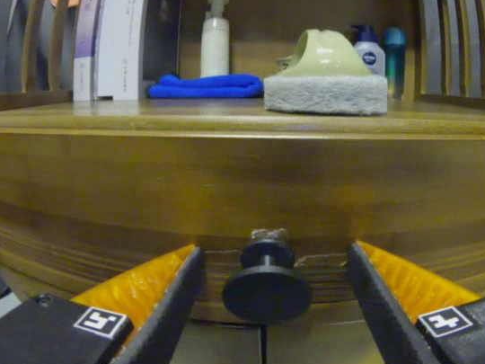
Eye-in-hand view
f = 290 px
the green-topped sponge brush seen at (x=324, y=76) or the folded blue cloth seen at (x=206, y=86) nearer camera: green-topped sponge brush
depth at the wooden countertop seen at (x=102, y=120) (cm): 14.4
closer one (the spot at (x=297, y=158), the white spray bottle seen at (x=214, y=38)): spot at (x=297, y=158)
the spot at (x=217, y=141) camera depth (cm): 13.1
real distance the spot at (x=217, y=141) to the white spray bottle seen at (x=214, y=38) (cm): 33.8
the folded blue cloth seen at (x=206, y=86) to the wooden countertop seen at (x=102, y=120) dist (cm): 20.3
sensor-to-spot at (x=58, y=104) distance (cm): 26.0
